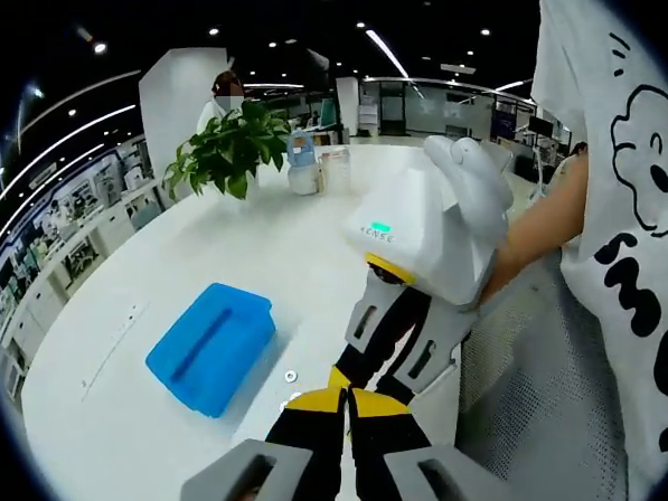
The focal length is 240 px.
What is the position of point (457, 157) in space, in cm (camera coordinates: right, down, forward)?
(5.1, -4.1, 8.4)

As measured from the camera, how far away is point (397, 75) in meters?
3.97

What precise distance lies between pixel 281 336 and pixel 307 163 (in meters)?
0.51

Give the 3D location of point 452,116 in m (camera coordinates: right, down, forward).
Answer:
(2.538, -3.020, 4.101)

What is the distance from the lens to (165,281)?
1.420 ft

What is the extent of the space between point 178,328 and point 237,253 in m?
0.24

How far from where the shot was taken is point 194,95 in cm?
175.7

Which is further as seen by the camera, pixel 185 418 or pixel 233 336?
pixel 233 336

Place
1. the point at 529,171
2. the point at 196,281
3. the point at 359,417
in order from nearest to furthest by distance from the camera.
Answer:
the point at 359,417, the point at 196,281, the point at 529,171

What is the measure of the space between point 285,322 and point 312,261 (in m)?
0.14

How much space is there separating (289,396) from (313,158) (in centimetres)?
62.3

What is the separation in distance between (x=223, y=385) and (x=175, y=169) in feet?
1.86

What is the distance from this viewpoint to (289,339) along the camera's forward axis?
29.4 centimetres

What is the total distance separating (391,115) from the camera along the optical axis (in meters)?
4.53

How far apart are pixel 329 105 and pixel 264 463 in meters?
1.88

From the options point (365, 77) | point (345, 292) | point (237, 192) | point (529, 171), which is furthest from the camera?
point (365, 77)

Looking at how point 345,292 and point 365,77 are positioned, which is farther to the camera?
point 365,77

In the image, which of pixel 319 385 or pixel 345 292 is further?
pixel 345 292

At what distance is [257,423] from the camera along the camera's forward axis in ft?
0.65

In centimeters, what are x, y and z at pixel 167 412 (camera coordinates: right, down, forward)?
(-22.9, 20.7, 19.7)

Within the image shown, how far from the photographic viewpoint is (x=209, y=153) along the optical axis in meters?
0.50

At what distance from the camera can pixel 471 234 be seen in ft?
0.30

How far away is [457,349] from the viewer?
0.810 feet
